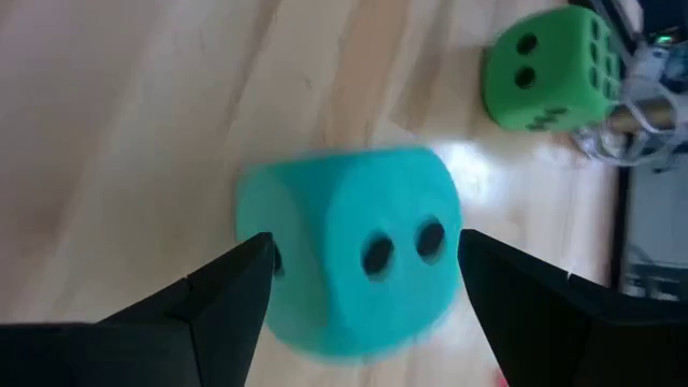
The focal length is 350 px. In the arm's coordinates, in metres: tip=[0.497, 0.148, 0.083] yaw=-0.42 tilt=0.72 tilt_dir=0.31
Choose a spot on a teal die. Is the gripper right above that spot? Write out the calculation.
Teal die: pixel (349, 247)
Spot straight below the gripper: (346, 248)
Offset right in the picture ≈ 0.002 m
Offset up in the picture ≈ 0.001 m
Picture right, in the arm's axes = (cos(yaw), sin(yaw)) = (cos(-0.42), sin(-0.42)) = (0.913, -0.408)
Picture up, in the arm's axes = (-sin(yaw), cos(yaw)) = (0.408, 0.913)
Move = offset right × picture right + offset up × picture up = 0.002 × (0.913, -0.408) + 0.001 × (0.408, 0.913) = (0.002, 0.000) m
Target = tip + move = (0.497, 0.148) + (0.002, 0.000) = (0.499, 0.148) m
Distance to move = √(0.002² + 0.000²) = 0.002 m
Lined up (within 0.02 m)? 0.002 < 0.02, so yes
